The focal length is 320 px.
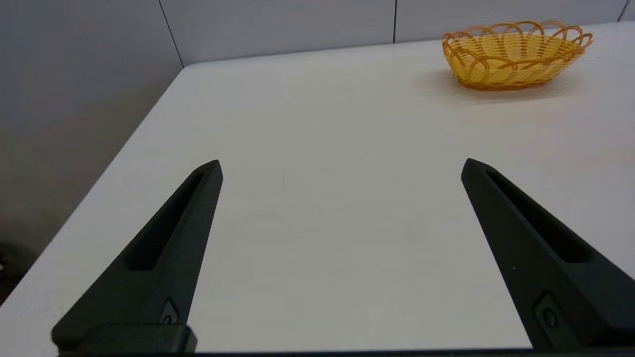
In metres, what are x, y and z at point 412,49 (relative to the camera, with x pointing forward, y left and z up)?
(0.562, -0.158, 0.236)

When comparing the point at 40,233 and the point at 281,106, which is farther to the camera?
the point at 40,233

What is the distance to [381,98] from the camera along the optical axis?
0.434m

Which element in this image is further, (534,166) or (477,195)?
(534,166)

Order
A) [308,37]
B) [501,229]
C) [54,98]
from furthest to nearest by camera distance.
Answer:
[54,98] → [308,37] → [501,229]

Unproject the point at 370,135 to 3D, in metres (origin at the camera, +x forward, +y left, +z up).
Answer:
(0.368, -0.056, 0.055)

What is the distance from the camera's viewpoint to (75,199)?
0.842 metres

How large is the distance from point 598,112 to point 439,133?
0.615 feet

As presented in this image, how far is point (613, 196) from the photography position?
0.872 ft

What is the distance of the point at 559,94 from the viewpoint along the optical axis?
1.312 feet

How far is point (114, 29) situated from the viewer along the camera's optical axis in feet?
1.863

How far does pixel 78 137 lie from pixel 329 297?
0.766 meters

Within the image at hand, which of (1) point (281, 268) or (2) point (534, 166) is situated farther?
(2) point (534, 166)

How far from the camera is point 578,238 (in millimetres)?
80

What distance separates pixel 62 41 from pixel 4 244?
76.2 centimetres

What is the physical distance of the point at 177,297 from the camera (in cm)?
7.8

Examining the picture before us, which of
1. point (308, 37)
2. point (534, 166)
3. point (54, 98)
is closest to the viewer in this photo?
point (534, 166)

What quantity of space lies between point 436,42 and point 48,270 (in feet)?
2.074

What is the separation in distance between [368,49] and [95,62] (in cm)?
51.9

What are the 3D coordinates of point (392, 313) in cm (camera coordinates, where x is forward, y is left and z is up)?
(20.7, -4.5, -8.5)

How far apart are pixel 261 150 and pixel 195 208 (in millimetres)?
275

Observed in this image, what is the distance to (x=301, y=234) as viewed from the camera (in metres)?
0.265

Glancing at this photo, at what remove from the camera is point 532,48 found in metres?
0.449
